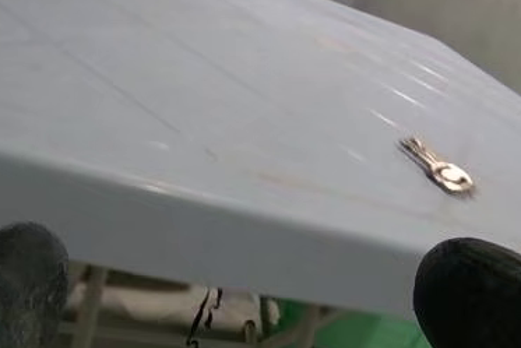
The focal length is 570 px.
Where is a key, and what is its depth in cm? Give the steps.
Position in the image: (446, 174)
Opposite edges: (399, 142), (471, 191)
Size in pixels = √((471 − 399)² + (191 − 142)²) = 87 px
Real size ≈ 5.8 cm
Distance from the camera = focal length × real size ÷ size in pixels = 570 × 5.8 ÷ 87 = 38.0 cm
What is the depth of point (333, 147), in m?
0.338
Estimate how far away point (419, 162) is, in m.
0.372
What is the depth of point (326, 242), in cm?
24.3
